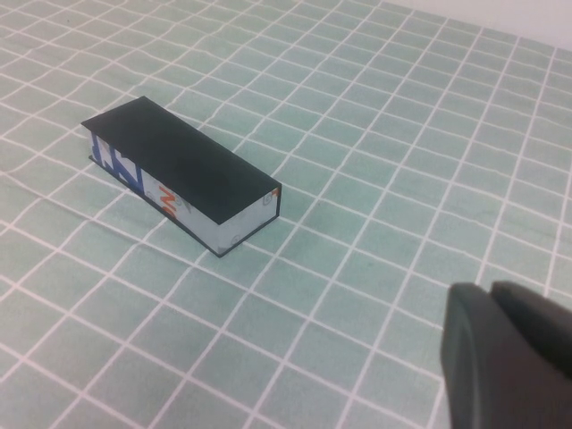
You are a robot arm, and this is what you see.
**How far are the surface at (185, 181) and the surface at (543, 237) from each other?**
Straight line: 29.9 cm.

**Determine the distance from the surface at (406, 397) to the surface at (224, 222).**
They're about 17.1 cm apart.

**What depth does the camera see the surface at (241, 415) at?**
Around 32.6 cm.

**Along the viewing direction, how far away is the surface at (486, 117)?**
I'd say 59.0 cm.

**farther from camera: the surface at (224, 222) than the surface at (474, 362)?**
yes

**Judge whether the surface at (406, 397) lies more than 54 cm away from the camera.**
no

